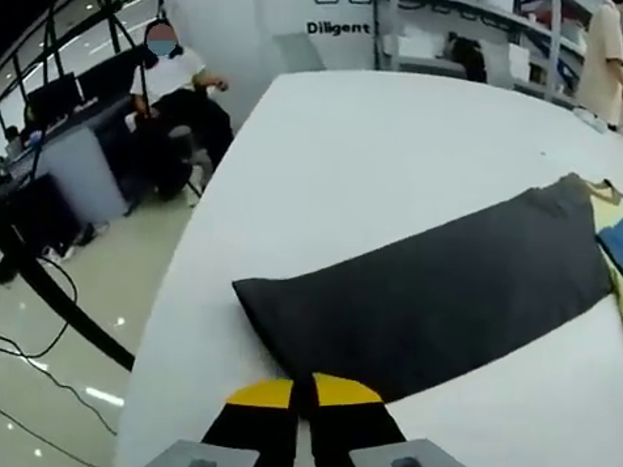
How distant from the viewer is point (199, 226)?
228 mm

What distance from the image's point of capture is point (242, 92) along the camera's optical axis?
1.997m

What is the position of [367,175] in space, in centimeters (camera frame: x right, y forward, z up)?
(5.5, 26.6, 5.7)

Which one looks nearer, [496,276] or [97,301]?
[496,276]

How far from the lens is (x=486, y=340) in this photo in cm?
13.0

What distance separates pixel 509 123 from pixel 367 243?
47.6 cm

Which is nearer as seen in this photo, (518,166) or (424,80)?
(518,166)

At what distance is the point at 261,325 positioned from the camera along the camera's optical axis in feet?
0.468

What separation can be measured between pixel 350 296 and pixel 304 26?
251.7 centimetres

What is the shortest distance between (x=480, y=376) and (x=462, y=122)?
0.419 meters

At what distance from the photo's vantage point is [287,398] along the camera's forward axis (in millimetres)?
86

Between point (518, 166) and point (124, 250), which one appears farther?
point (124, 250)

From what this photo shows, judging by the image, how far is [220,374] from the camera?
131mm

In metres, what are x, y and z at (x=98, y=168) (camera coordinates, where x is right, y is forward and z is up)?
(-1.260, 1.268, 0.419)

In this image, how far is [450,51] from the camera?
68.33 inches

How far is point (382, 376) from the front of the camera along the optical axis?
0.125 meters

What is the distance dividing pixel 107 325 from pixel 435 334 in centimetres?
144.1

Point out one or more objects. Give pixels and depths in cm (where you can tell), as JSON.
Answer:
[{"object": "stand", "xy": [59, 301]}, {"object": "dark grey sleeve", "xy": [431, 300], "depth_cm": 15.4}, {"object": "white table", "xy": [378, 162], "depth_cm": 28.6}]
